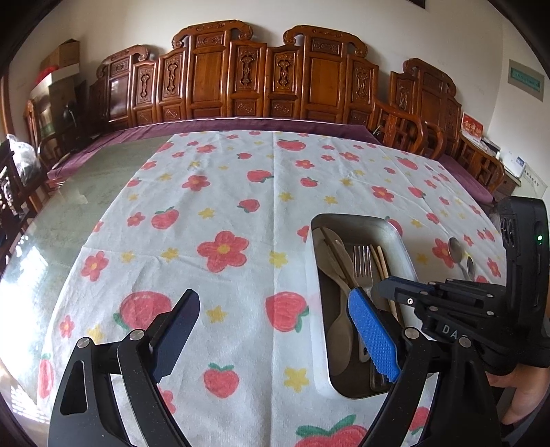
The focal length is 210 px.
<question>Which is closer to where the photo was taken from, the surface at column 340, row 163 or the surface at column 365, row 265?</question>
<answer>The surface at column 365, row 265</answer>
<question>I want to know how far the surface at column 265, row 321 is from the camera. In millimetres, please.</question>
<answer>212 mm</answer>
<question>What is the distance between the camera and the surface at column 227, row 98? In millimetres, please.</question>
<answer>1048 mm</answer>
